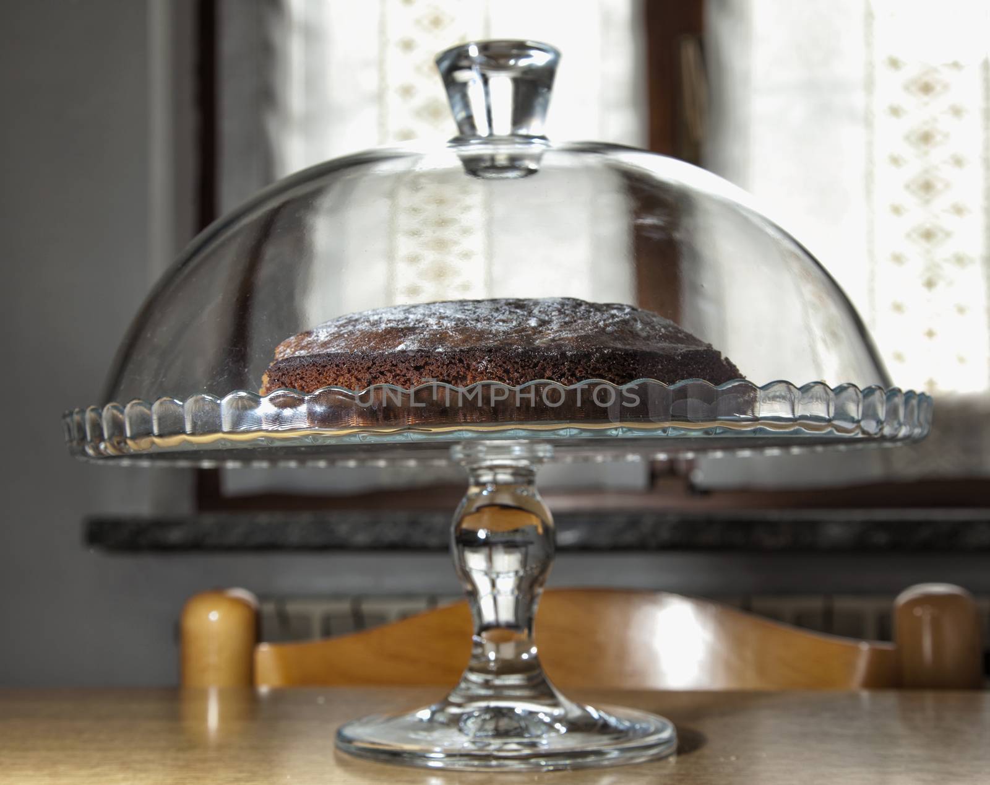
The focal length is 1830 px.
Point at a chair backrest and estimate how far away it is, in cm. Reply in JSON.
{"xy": [604, 643], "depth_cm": 97.7}
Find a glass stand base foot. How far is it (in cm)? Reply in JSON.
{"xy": [512, 737], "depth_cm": 68.8}
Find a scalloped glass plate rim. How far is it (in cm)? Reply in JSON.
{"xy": [658, 426], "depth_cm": 60.8}
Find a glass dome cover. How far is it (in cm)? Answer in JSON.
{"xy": [475, 255], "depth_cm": 75.2}
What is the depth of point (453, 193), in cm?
73.4
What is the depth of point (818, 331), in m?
0.742
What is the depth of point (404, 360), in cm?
64.1
